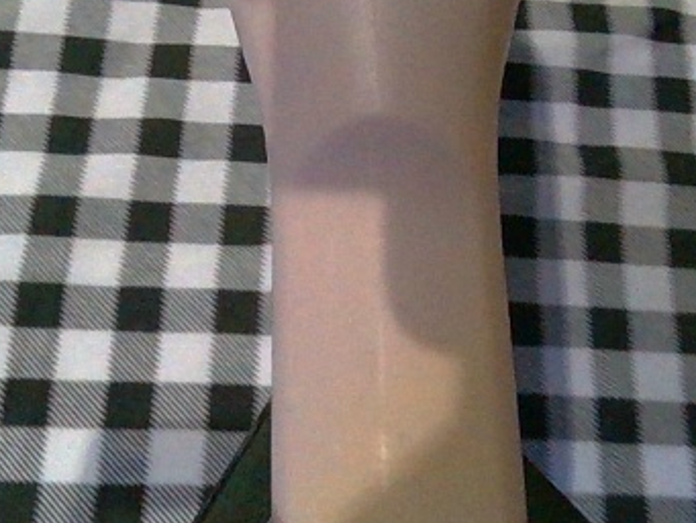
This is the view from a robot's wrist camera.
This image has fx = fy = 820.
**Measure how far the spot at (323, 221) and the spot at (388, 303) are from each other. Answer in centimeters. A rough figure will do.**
About 1 centimeter

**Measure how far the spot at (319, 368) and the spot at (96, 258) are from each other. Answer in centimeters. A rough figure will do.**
About 12 centimeters

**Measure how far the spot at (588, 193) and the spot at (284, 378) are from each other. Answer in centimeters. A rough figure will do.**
About 14 centimeters

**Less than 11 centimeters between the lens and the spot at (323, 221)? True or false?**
True

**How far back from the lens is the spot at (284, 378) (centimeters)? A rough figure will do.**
About 8 centimeters

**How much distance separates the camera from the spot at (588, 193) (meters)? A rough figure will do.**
About 0.19 meters

